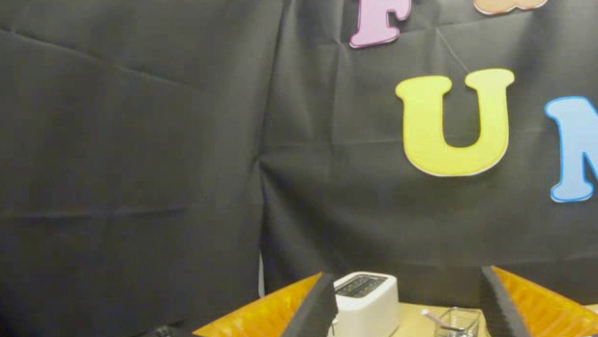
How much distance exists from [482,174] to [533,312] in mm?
745

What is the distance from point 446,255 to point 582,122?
56.5 centimetres

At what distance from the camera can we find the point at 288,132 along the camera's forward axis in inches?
42.95

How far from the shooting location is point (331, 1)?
3.696 ft

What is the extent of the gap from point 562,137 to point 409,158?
17.41 inches

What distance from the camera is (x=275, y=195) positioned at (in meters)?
1.086

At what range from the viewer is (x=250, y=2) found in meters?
1.099

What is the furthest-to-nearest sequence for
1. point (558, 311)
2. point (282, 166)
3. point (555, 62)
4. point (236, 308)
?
point (282, 166) → point (236, 308) → point (555, 62) → point (558, 311)

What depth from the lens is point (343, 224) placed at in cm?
95.9

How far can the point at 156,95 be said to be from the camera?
2.663 ft

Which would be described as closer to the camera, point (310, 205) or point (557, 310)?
point (557, 310)

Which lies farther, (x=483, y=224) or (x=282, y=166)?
(x=282, y=166)

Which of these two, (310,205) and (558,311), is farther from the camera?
(310,205)

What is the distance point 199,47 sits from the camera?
0.928m

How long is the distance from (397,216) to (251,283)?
0.553m

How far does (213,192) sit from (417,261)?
2.121ft

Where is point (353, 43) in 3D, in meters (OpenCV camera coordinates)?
(0.175, -0.511, 1.020)

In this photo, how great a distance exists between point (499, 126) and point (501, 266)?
0.443 metres

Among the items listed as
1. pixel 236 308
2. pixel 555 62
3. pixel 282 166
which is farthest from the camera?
pixel 282 166

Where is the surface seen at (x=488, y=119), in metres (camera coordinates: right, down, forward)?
(0.505, -0.147, 0.710)

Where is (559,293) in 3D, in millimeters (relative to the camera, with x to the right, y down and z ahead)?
(636, 415, 537)

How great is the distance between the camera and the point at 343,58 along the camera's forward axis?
103.7cm

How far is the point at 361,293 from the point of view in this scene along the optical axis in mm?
607
